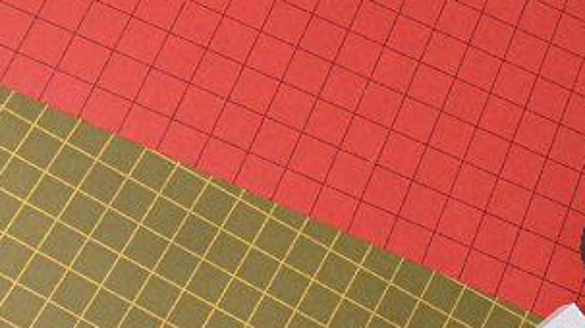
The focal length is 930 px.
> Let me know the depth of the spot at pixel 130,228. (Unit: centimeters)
Around 27 centimeters
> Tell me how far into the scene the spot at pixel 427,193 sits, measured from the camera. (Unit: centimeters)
Around 27 centimeters
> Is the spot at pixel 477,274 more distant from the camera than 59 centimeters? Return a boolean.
False
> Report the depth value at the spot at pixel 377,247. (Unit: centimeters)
Around 27 centimeters
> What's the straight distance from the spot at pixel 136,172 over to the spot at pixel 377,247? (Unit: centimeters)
Around 7 centimeters
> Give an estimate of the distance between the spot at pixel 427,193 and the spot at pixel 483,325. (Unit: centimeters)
Around 4 centimeters
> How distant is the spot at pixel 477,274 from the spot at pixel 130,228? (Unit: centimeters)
Around 10 centimeters
